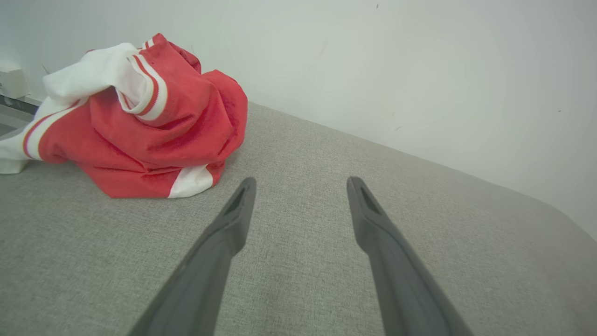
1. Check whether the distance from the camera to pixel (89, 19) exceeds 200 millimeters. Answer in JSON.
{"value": true}
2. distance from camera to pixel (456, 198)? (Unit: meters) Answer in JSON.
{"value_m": 0.362}
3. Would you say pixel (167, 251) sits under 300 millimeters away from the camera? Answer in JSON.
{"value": true}
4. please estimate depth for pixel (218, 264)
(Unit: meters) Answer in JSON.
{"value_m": 0.071}
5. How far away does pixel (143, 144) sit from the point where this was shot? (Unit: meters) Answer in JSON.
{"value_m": 0.176}
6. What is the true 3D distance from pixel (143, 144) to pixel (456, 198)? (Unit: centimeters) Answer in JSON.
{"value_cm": 42.8}
